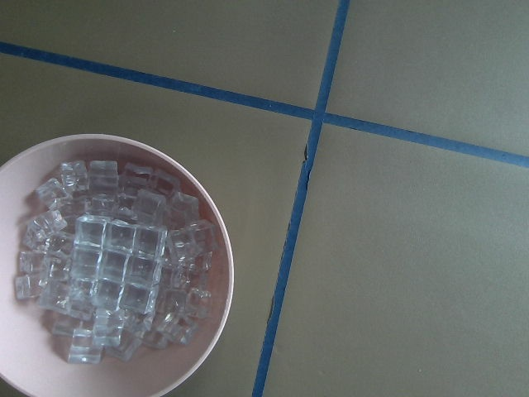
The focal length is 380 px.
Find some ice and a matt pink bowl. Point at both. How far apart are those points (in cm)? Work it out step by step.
Ice: at (74, 175), depth: about 31.5 cm
Matt pink bowl: at (31, 365), depth: about 30.0 cm
Gap in the image plane: about 15.3 cm
Depth gap = 31.5 - 30.0 = 1.5 cm
Distance = sqrt(gap in the image plane^2 + depth gap^2) = sqrt(15.3^2 + 1.5^2) = 15.4 cm
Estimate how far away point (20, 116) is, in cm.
36.6
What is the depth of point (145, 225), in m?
0.319
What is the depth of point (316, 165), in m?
0.371
